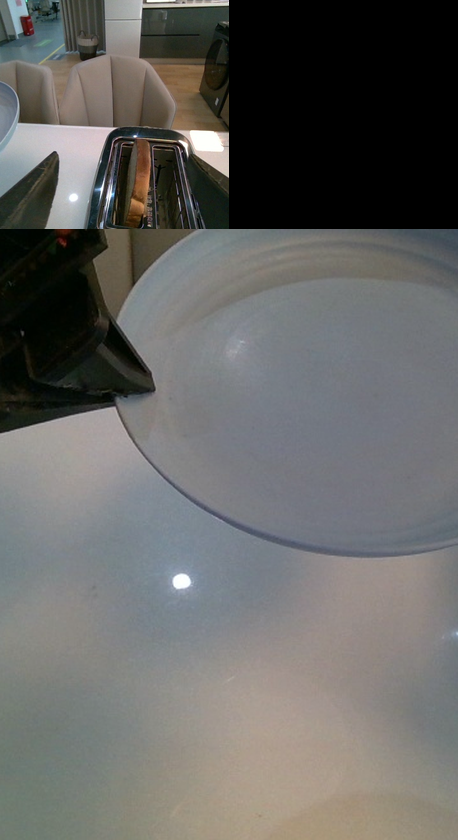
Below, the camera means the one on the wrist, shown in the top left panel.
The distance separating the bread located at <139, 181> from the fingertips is 14 centimeters.
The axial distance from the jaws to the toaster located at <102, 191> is 9 centimeters.
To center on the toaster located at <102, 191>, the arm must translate left.
